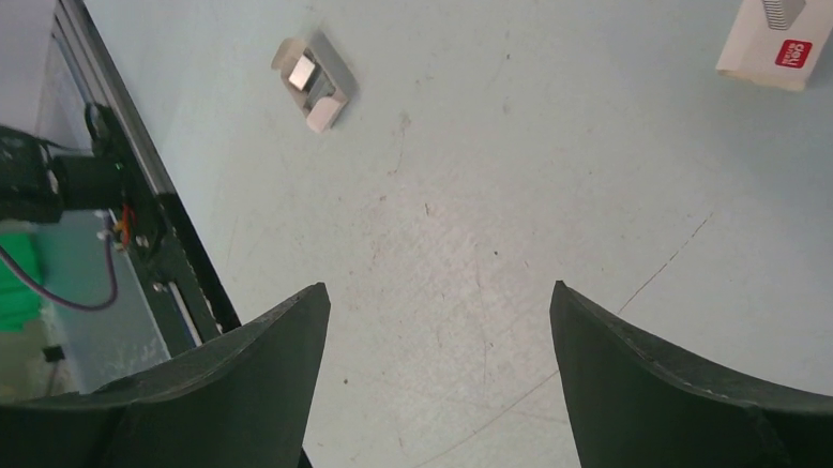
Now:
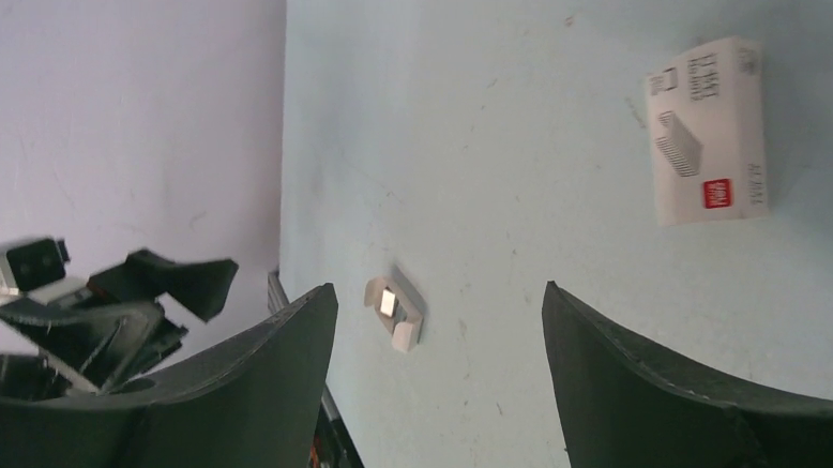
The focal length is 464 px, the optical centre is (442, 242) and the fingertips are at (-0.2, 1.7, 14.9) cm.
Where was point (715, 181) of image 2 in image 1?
[798, 42]
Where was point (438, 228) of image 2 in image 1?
[407, 3]
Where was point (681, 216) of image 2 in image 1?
[747, 65]
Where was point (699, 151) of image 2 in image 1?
[800, 8]
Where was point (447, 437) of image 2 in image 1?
[343, 228]
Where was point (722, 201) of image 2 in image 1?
[793, 62]
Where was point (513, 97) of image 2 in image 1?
out of view
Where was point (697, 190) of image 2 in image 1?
[777, 45]
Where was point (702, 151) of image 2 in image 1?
[803, 9]
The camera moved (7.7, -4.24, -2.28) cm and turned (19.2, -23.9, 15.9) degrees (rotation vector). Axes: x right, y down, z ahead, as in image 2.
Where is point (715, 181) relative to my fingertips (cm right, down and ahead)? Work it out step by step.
Match in image 1: (798, 42)
Lens distortion: small
Without the rotation = (798, 42) rotated by (-19.2, 23.9, -15.9) degrees = (1074, 6)
Parallax in x = 1074 - 715 = 359 px
Pixels from centre = 1074 - 442 = 632 px
Depth = (focal length * move right - pixels from centre * move ahead) / parallax = (464 * 7.7 - 632 * (-2.28)) / 359 = (3572.8 - (-1440.96)) / 359 = 5013.76 / 359 = 14.0 cm
Right of the camera = (x - centre x) * depth / focal length = (715 - 442) * 14.0 / 464 = 8.2 cm
Down from the camera = (y - centre y) * depth / focal length = (181 - 242) * 14.0 / 464 = -1.8 cm
Offset = (right, down, depth) - fingertips = (8.2, -1.8, 14.0) - (-0.2, 1.7, 14.9) = (8.4, -3.5, -0.9) cm
Between the fingers? no
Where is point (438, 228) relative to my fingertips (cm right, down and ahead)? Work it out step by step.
Match in image 1: (407, 3)
Lens distortion: small
Without the rotation = (407, 3) rotated by (-19.2, 23.9, -15.9) degrees = (559, 163)
Parallax in x = 559 - 438 = 121 px
Pixels from centre = 559 - 442 = 117 px
Depth = (focal length * move right - pixels from centre * move ahead) / parallax = (464 * 7.7 - 117 * (-2.28)) / 121 = (3572.8 - (-266.76)) / 121 = 3839.56 / 121 = 31.7 cm
Right of the camera = (x - centre x) * depth / focal length = (438 - 442) * 31.7 / 464 = -0.3 cm
Down from the camera = (y - centre y) * depth / focal length = (228 - 242) * 31.7 / 464 = -1.0 cm
Offset = (right, down, depth) - fingertips = (-0.3, -1.0, 31.7) - (-0.2, 1.7, 14.9) = (-0.1, -2.7, 16.8) cm
Between the fingers? no
